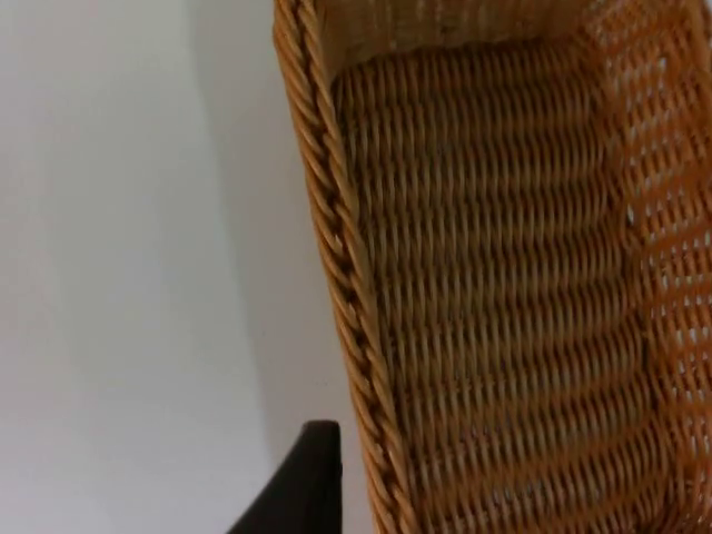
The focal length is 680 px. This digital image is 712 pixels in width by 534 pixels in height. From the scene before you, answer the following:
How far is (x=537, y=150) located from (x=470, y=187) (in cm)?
3.9

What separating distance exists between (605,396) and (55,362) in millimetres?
237

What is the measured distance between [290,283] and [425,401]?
0.077 metres

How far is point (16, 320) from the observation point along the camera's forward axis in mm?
270

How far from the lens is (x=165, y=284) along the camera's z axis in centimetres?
28.5

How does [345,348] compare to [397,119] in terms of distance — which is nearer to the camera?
[345,348]

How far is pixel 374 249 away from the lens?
0.971ft

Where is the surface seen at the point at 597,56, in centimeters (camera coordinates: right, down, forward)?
(11.4, -10.7, 33.2)

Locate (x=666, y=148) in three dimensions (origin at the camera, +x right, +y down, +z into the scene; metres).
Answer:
(0.138, -0.059, 0.311)

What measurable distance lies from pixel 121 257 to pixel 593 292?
211 mm

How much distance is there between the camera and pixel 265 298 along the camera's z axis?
295 millimetres

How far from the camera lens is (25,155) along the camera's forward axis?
0.919 ft

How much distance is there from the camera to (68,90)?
288mm

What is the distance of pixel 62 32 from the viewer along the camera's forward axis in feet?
0.958

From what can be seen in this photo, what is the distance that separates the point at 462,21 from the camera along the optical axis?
30.8 cm

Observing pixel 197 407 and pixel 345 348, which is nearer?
pixel 345 348

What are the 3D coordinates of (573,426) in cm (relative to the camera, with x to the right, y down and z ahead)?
(9.5, 6.6, 30.7)

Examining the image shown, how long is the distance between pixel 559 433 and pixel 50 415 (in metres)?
0.213

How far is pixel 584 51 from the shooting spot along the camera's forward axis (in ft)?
1.093

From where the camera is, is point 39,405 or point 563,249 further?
point 563,249

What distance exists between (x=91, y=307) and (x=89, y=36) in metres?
0.117
